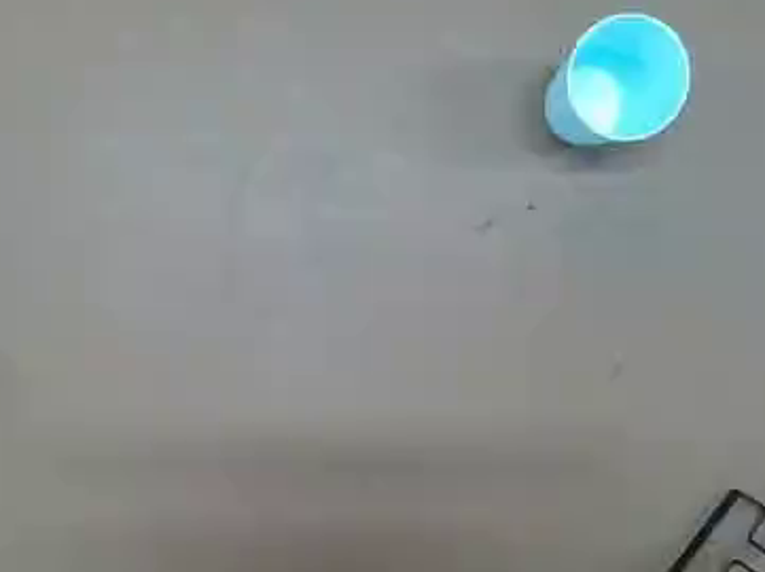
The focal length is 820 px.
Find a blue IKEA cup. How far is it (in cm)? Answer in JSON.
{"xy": [619, 90], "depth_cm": 56.1}
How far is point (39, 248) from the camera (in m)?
0.59
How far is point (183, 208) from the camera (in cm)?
59.1
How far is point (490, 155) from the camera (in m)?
0.59
